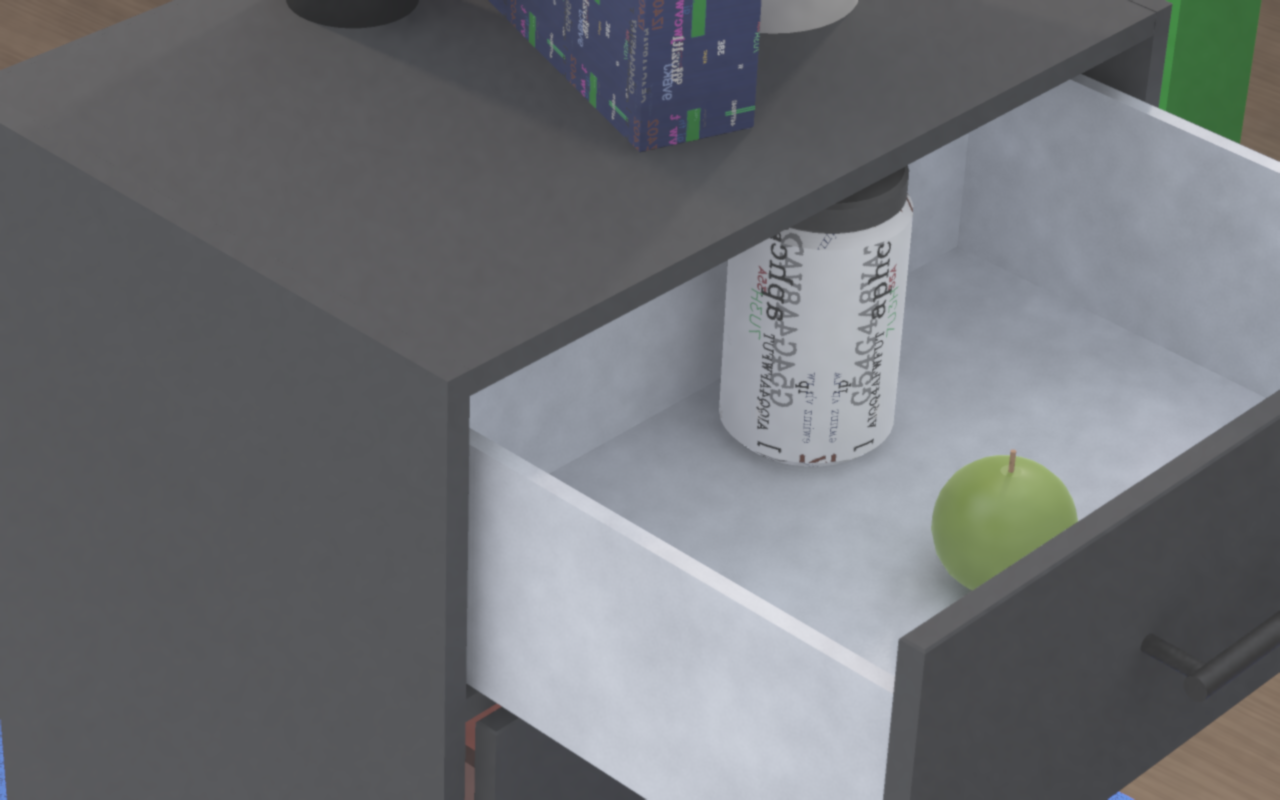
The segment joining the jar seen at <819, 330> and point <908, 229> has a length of 0.06 m.
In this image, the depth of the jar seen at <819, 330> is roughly 1.52 m.
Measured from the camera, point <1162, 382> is 1.64 m away.
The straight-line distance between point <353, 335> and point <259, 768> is 0.26 m.
